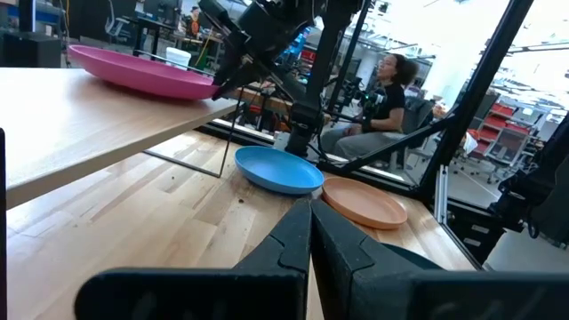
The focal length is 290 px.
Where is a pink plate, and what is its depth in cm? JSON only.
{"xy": [143, 75], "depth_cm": 31.9}
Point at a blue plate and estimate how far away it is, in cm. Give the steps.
Pixel: (273, 169)
Edge pixels: (235, 156), (320, 185)
Span in pixels = sqrt((320 - 235)**2 + (185 - 156)**2) = 90 px
Real span ~ 19.0 cm
Depth = focal length * real span / span in pixels = 290 * 19.0 / 90 = 61.2 cm
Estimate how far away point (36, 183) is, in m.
0.153
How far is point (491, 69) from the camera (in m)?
0.651
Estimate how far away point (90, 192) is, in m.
0.394
